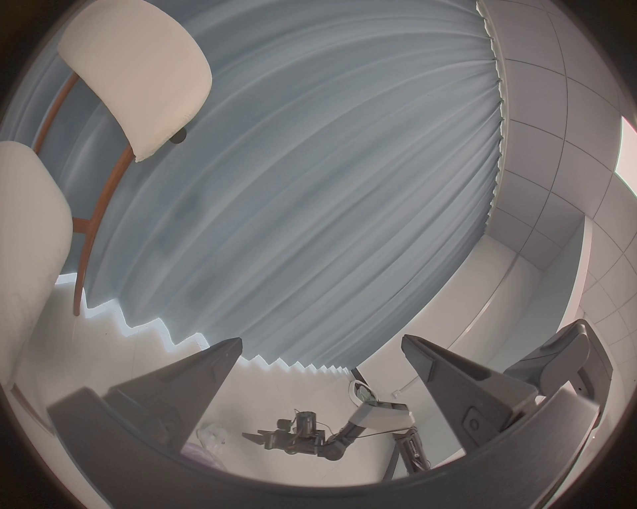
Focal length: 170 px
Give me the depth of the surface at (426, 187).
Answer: 74.1 cm
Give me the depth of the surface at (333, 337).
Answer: 114.4 cm
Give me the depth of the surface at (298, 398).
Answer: 91.7 cm
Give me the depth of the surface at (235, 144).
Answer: 37.2 cm
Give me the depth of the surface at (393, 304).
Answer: 129.4 cm
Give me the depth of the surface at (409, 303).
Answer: 148.5 cm
